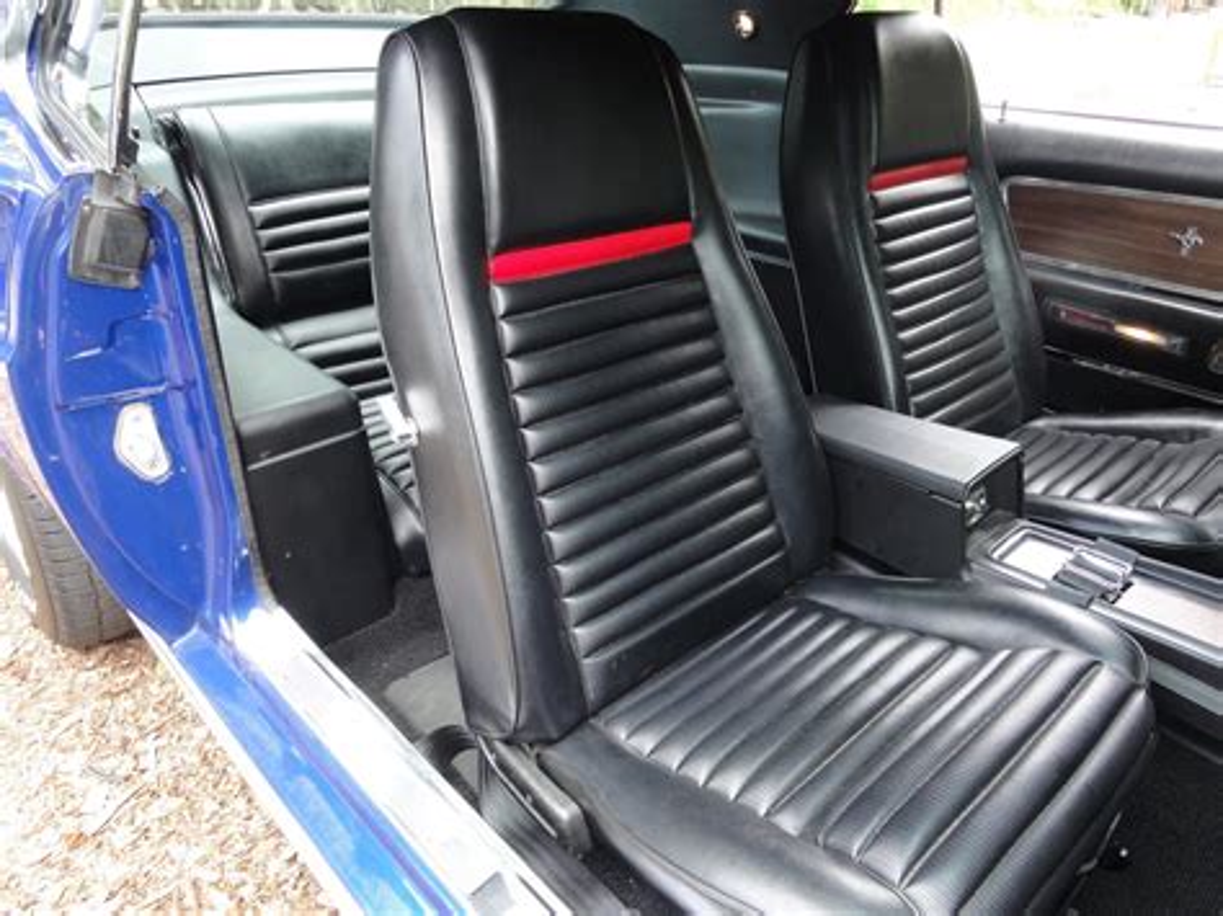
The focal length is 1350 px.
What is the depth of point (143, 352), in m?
1.553
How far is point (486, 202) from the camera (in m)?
1.415
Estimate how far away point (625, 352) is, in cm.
155.1
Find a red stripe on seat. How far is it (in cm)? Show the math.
Position in the image: (586, 254)
Endpoints: (488, 272), (690, 233)
Apparent span = sqrt((690 - 488)**2 + (272 - 233)**2) = 206 px
True span ~ 22.9 cm
Depth = focal length * true span / apparent span = 1350 * 22.9 / 206 = 150.1 cm
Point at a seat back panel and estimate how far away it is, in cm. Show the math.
Position in the image: (906, 230)
Endpoints: (850, 19), (963, 427)
Apparent span = sqrt((963 - 850)**2 + (427 - 19)**2) = 423 px
True span ~ 62.3 cm
Depth = focal length * true span / apparent span = 1350 * 62.3 / 423 = 198.8 cm
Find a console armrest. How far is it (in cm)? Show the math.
Position in the image: (912, 483)
Endpoints: (824, 450), (1017, 512)
Apparent span = sqrt((1017 - 824)**2 + (512 - 450)**2) = 203 px
True span ~ 26.1 cm
Depth = focal length * true span / apparent span = 1350 * 26.1 / 203 = 173.6 cm
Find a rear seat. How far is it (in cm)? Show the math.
Position in the image: (303, 256)
Endpoints: (246, 107), (421, 571)
Apparent span = sqrt((421 - 246)**2 + (571 - 107)**2) = 496 px
True span ~ 84.8 cm
Depth = focal length * true span / apparent span = 1350 * 84.8 / 496 = 230.8 cm
